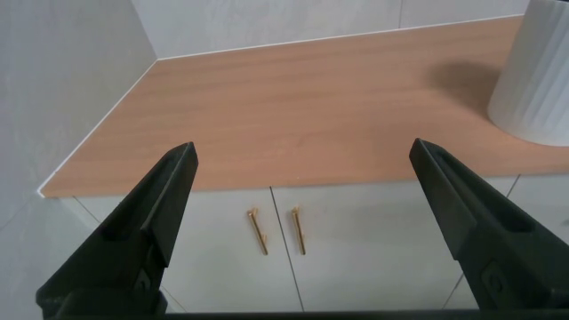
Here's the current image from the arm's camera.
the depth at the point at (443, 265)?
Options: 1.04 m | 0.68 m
0.68 m
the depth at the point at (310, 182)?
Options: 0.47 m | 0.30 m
0.47 m
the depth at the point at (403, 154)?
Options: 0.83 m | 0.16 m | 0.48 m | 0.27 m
0.48 m
